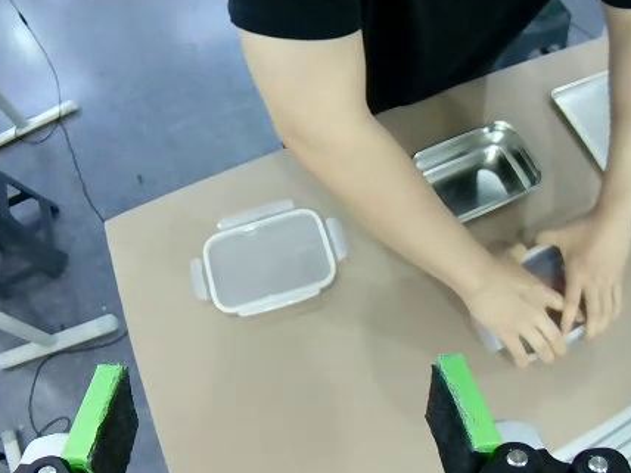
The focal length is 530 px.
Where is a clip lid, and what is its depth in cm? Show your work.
Position in the image: (266, 261)
Endpoints: (192, 281), (342, 236)
Size in the image = sqrt((342 - 192)^2 + (281 - 236)^2) = 157 px
Real size: about 23.5 cm
Depth = focal length * real size / size in the image = 530 * 23.5 / 157 = 79.3 cm
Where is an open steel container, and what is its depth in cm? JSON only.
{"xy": [476, 171], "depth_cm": 81.4}
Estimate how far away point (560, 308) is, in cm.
61.8
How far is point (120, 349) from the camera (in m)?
1.70
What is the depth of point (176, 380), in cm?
74.2
